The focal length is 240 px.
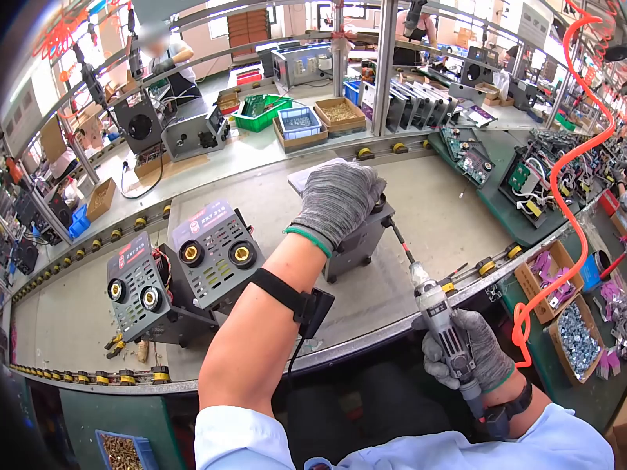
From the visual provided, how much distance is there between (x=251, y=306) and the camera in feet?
0.791

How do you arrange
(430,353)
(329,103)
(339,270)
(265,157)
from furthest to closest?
(329,103) → (265,157) → (339,270) → (430,353)

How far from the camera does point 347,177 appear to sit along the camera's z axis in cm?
29.6

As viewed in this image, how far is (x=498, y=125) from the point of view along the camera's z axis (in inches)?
34.93

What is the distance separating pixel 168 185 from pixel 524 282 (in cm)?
117.9

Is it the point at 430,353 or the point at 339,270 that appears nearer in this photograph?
the point at 430,353

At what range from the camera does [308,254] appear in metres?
0.275

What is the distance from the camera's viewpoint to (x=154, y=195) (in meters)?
0.773

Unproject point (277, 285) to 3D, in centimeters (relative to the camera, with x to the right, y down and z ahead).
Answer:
(-4.0, 5.4, 25.7)

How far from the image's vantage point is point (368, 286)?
50.1 centimetres

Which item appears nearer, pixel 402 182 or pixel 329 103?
pixel 402 182

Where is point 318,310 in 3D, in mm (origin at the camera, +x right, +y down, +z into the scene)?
(5, 100, 308)

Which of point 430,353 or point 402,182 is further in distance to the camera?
point 402,182

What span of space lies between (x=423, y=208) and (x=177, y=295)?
717 millimetres

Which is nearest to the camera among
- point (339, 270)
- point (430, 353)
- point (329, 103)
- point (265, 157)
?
point (430, 353)

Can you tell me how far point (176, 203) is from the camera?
2.363 ft

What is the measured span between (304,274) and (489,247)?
628 mm

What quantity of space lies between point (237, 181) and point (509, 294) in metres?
0.850

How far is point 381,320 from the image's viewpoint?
44.9 centimetres

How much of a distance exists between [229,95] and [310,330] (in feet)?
5.407

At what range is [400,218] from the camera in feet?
2.332

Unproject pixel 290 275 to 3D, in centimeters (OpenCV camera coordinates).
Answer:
(-2.6, 4.5, 26.3)

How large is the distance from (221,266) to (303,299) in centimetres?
13.4
